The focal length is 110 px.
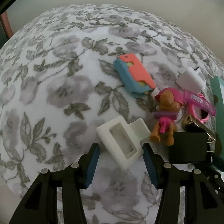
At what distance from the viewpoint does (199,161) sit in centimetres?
9.1

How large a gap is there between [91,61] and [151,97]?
11.6cm

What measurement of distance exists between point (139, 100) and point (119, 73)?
49mm

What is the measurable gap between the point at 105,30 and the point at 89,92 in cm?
16.6

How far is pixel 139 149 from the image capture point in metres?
0.104

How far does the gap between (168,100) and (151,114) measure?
3.7 centimetres

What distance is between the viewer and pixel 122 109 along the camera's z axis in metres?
0.141

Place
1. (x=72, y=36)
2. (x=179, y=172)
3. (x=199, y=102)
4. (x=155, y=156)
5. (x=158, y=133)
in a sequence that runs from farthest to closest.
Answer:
(x=72, y=36) → (x=199, y=102) → (x=158, y=133) → (x=155, y=156) → (x=179, y=172)

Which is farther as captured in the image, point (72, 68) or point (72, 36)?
point (72, 36)

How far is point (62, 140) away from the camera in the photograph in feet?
0.405

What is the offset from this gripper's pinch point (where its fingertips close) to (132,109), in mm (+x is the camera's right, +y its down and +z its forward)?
(19, -46, 15)

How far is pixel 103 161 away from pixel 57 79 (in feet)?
0.459

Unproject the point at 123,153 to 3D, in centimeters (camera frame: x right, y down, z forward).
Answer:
(1.0, 3.9, 9.6)

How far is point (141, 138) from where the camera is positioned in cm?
11.2

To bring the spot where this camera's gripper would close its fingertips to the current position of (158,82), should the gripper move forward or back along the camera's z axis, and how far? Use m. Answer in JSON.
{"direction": "forward", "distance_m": 0.034}

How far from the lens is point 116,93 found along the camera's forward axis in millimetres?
148

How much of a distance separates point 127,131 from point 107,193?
86 millimetres

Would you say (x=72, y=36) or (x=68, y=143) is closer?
(x=68, y=143)

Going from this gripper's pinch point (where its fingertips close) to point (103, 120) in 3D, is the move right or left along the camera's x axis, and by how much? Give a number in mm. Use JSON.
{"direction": "left", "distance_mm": 20}

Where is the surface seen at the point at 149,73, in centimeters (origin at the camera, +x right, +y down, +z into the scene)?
(6.4, -6.8, 16.6)

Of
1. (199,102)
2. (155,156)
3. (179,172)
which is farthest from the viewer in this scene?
(199,102)

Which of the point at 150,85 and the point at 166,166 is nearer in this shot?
the point at 166,166

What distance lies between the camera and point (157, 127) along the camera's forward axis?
0.359 feet

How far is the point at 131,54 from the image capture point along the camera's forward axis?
149mm

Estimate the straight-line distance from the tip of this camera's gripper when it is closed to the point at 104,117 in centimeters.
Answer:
4.1

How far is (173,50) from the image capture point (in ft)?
0.651

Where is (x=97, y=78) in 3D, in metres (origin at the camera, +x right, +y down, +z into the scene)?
(-0.022, -0.051, 0.154)
